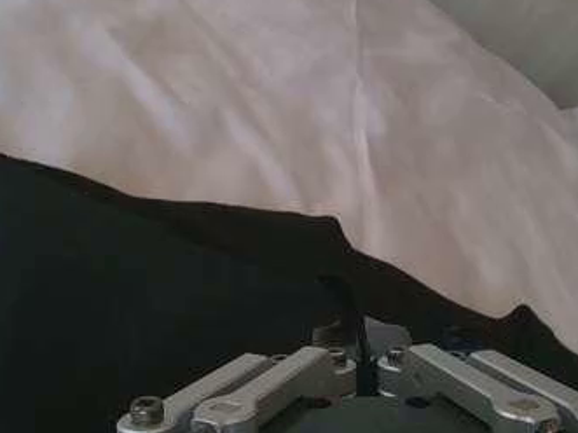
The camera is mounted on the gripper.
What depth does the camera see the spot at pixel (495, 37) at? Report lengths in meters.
3.360 meters.
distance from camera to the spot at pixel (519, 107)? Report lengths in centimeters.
106.1 centimeters.
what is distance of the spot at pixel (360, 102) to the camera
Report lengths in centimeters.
61.1 centimeters.
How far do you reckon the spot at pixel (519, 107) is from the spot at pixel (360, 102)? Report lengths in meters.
0.545 meters.
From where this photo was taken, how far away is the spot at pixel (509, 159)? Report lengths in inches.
30.9 inches.
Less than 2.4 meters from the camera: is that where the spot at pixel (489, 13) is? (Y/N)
N.
